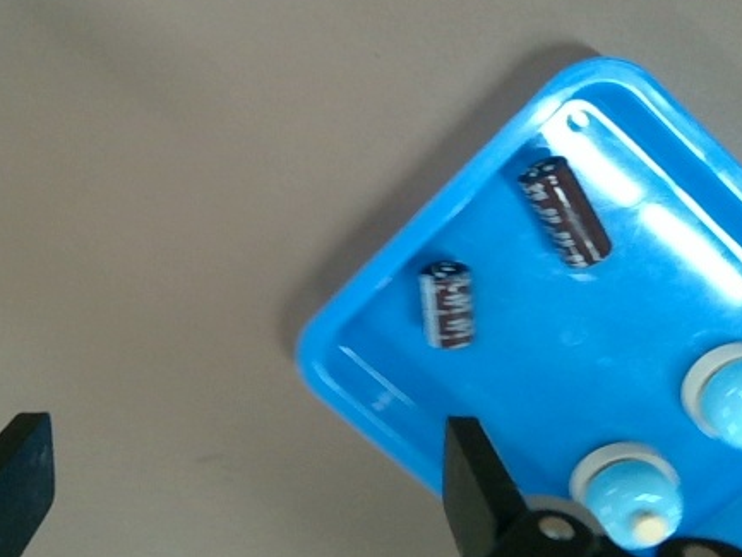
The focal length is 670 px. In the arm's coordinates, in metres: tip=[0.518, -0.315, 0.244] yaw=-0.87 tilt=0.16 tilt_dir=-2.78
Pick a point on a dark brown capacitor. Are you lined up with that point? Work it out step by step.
Dark brown capacitor: at (552, 189)
Spot straight below the gripper: (294, 202)
Offset right in the image ~ 0.145 m
Offset up in the image ~ 0.014 m
Image right, in the arm's axes = (cos(yaw), sin(yaw)) = (cos(-0.87), sin(-0.87)) = (0.645, -0.764)
Image up, in the arm's axes = (-sin(yaw), cos(yaw)) = (0.764, 0.645)
Move = offset right * image right + offset up * image up = 0.145 * (0.645, -0.764) + 0.014 * (0.764, 0.645) = (0.104, -0.102) m
Goal = tip + move = (0.518, -0.315) + (0.104, -0.102) = (0.622, -0.417) m
Distance to move = sqrt(0.104**2 + (-0.102)**2) = 0.146 m
Lined up (within 0.02 m)? 0.146 >= 0.02, so no
